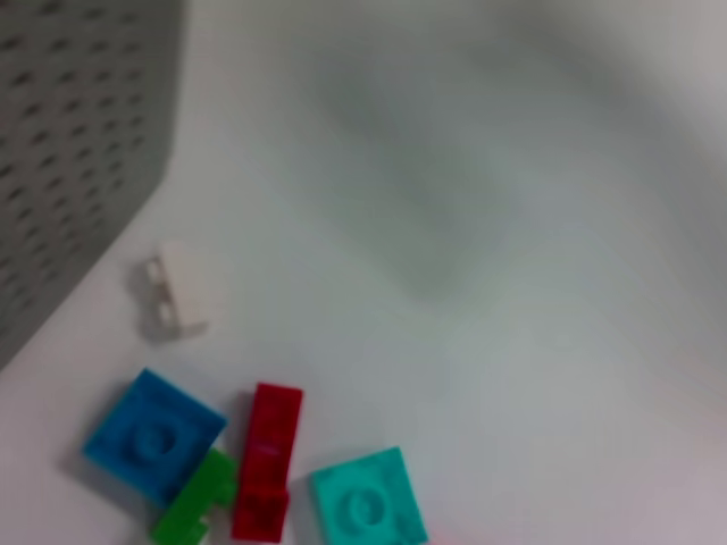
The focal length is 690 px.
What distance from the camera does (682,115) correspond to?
0.335 meters

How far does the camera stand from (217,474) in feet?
0.698

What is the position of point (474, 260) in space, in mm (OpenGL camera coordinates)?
(47, 7, -277)

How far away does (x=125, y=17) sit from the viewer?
0.146 meters

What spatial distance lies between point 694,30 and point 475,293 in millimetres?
204

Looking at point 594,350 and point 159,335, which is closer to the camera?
point 159,335

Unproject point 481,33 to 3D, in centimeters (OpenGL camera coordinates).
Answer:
(5.7, 11.2, -31.9)

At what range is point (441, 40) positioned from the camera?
0.312m

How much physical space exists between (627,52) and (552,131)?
6.9 cm

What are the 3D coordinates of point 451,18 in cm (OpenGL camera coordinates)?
(4.4, 11.8, -31.8)

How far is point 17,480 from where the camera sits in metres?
0.210

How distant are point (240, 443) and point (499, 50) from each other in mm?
210

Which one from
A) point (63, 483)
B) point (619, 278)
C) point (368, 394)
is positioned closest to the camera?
point (63, 483)

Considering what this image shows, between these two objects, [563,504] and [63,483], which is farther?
[563,504]

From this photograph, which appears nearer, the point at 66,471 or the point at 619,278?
the point at 66,471

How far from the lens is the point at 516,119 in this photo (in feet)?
1.009

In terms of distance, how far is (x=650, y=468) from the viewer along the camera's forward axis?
266 millimetres

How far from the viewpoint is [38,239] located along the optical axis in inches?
6.78

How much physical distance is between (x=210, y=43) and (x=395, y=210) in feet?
0.328

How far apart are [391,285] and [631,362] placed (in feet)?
0.338

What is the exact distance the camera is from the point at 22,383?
21.9 centimetres

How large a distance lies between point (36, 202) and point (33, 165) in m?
0.014

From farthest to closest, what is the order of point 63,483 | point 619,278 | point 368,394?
1. point 619,278
2. point 368,394
3. point 63,483
